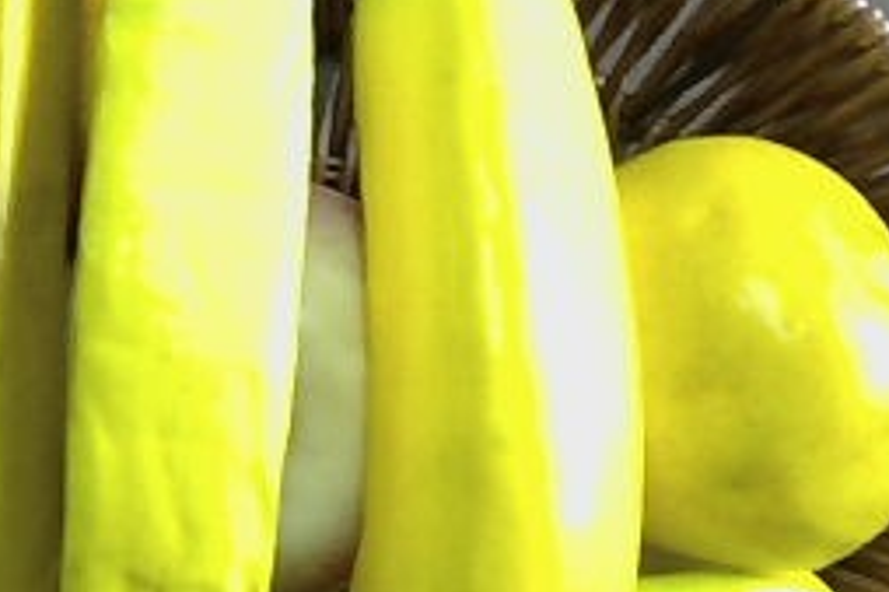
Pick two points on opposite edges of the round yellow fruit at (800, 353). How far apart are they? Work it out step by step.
Physical span: about 7.1 cm
Edges: (786, 148), (816, 564)
Span in the image = sqrt((816 - 786)^2 + (564 - 148)^2) = 417 px
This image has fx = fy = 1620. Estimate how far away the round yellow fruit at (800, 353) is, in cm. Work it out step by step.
Distance = focal length * physical span / span in the image = 1620 * 7.1 / 417 = 27.6 cm
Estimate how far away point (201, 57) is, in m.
0.249
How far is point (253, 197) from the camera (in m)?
0.245
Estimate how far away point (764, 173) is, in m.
0.278
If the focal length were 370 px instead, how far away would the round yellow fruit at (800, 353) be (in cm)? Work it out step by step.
Distance = focal length * physical span / span in the image = 370 * 7.1 / 417 = 6.3 cm
